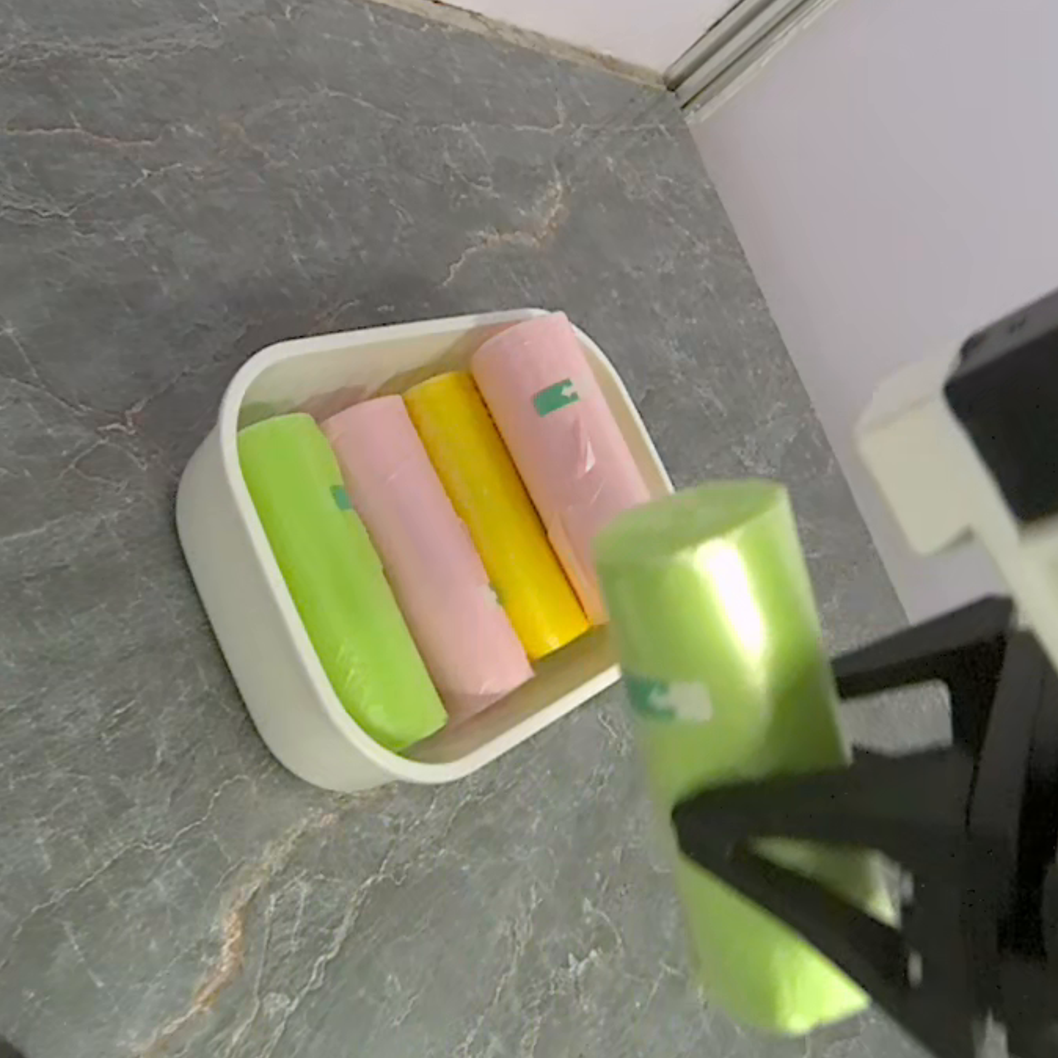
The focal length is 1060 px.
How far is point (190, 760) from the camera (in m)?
0.378
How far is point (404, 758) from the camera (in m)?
0.363
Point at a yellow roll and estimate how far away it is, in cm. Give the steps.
Position in the image: (449, 410)
Opposite edges: (432, 378), (561, 645)
Span in the image = √((561 - 432)² + (645 - 378)²) = 297 px
True span ≈ 12.1 cm
Depth = focal length × true span / span in the image = 1060 × 12.1 / 297 = 43.2 cm
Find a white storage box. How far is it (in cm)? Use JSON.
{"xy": [324, 371], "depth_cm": 41.4}
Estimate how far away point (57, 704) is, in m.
0.355
